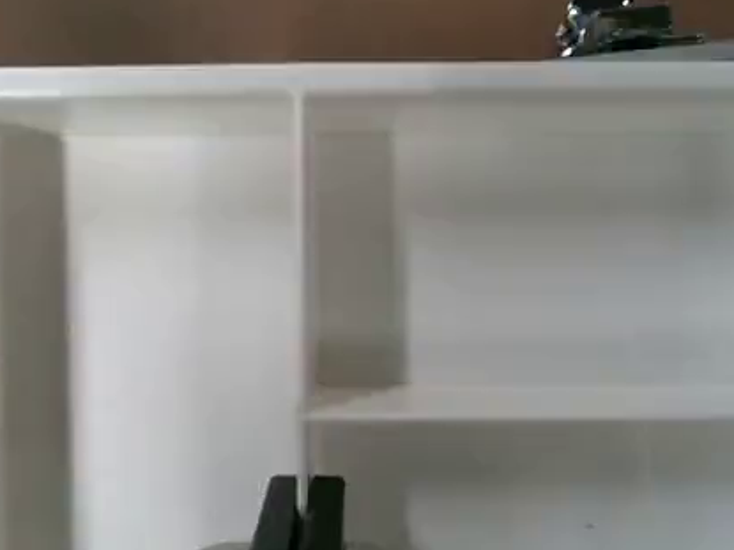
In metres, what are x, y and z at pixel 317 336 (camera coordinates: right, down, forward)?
(-0.013, 0.016, 0.174)

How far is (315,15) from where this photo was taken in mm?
288

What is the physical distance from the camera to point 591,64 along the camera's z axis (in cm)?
13.7

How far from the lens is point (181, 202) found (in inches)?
6.68

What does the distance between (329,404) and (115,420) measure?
0.178 feet

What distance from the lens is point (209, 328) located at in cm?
17.1

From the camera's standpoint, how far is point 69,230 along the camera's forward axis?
0.552ft

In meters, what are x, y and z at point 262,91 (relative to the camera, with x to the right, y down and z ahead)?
(-0.021, -0.037, 0.139)

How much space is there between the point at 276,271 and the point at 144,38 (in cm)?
17.5

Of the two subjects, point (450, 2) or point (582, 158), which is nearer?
point (582, 158)

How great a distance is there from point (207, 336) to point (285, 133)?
5.4cm

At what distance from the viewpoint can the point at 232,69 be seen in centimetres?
13.7

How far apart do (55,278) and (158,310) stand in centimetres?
2.6

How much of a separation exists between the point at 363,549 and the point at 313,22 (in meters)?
0.21

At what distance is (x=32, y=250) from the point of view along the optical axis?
16.5 centimetres

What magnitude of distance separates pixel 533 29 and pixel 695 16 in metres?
0.06

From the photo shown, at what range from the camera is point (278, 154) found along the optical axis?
0.17 metres

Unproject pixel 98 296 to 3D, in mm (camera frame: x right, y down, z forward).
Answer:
(-67, 5, 169)

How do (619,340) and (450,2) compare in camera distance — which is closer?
(619,340)

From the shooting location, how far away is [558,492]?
0.586 ft

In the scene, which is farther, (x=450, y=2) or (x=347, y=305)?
(x=450, y=2)
